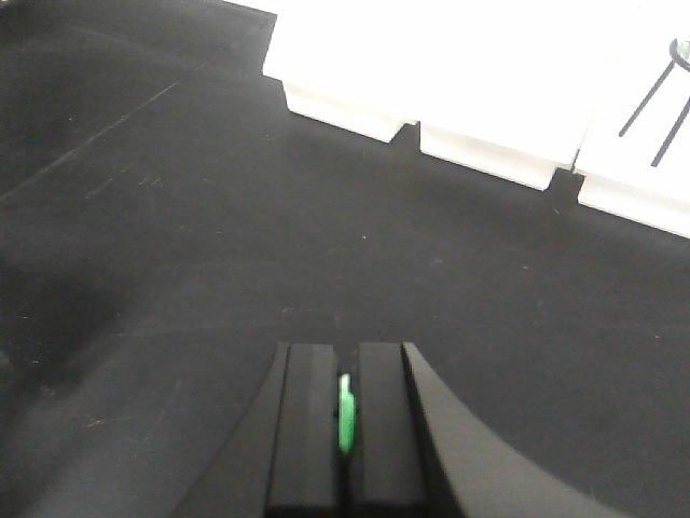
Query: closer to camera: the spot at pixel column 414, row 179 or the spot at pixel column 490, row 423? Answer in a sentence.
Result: The spot at pixel column 490, row 423 sits closer.
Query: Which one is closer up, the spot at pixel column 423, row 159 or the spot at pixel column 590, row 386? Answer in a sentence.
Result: The spot at pixel column 590, row 386 is closer.
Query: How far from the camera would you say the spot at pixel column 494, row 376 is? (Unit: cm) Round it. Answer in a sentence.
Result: I'd estimate 37 centimetres.
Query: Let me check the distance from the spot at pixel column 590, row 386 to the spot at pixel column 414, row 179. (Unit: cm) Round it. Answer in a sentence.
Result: The distance is about 24 centimetres.
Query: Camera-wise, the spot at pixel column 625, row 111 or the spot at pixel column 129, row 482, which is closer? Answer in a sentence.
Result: The spot at pixel column 129, row 482 is closest.
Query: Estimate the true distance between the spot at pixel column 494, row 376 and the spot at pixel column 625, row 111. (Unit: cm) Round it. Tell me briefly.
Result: ~26 centimetres
